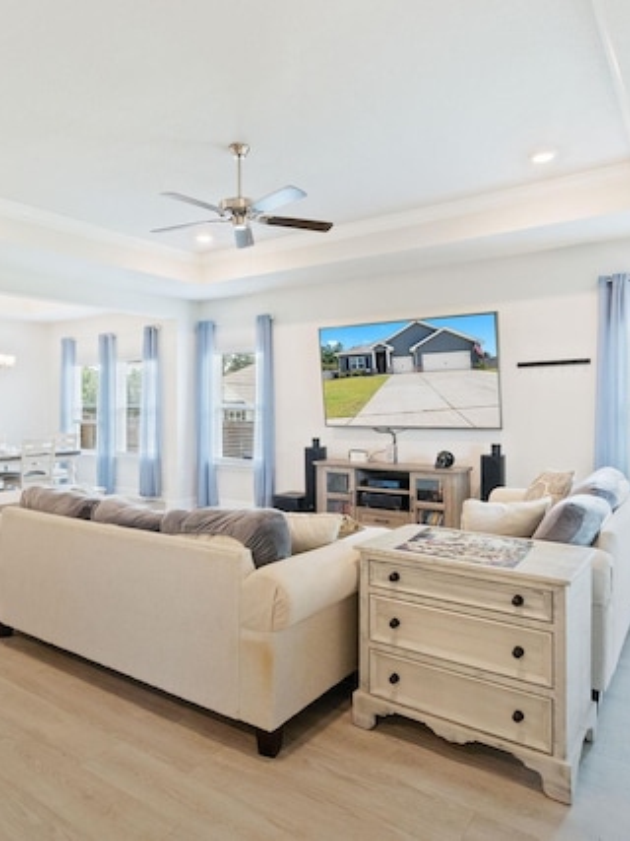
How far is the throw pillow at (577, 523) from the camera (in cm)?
267.4
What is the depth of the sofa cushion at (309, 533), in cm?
280.7
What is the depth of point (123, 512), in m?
2.914
